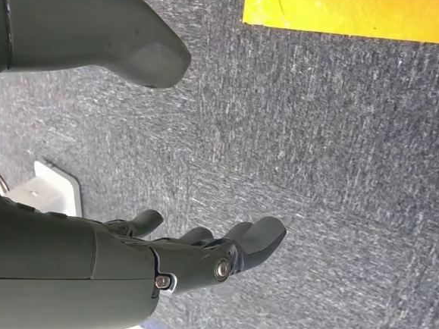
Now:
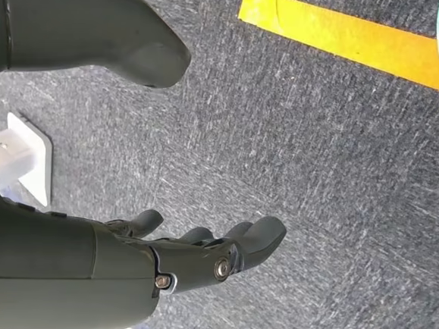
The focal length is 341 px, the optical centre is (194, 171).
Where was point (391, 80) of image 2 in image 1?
[417, 48]
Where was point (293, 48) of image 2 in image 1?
[305, 38]
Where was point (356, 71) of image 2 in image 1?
[377, 47]
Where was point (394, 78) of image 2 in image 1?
[420, 45]
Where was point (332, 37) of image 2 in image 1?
[343, 18]
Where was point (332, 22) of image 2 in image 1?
[340, 3]
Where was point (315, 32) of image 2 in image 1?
[325, 17]
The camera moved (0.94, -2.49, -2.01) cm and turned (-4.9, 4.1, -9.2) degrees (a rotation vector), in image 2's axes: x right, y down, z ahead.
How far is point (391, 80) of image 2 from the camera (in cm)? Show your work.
Match in image 1: (417, 48)
Lens distortion: small
With the camera's turn undone = (417, 48) rotated by (4.9, -4.1, 9.2) degrees = (408, 56)
Shift in y = 56 - 80 = -24 px
Pixels from centre = 56 - 171 = -115 px
Depth = (focal length × move down - pixels from centre × move ahead) / shift = (341 × (-2.49) - (-115) × (-2.01)) / (-24) = (-849.09 - 231.15) / (-24) = -1080.24 / (-24) = 45.0 cm
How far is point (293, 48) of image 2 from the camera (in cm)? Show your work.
Match in image 1: (305, 38)
Lens distortion: small
With the camera's turn undone = (305, 38) rotated by (4.9, -4.1, 9.2) degrees = (304, 25)
Shift in y = 25 - 48 = -23 px
Pixels from centre = 25 - 171 = -146 px
Depth = (focal length × move down - pixels from centre × move ahead) / shift = (341 × (-2.49) - (-146) × (-2.01)) / (-23) = (-849.09 - 293.46) / (-23) = -1142.55 / (-23) = 49.7 cm
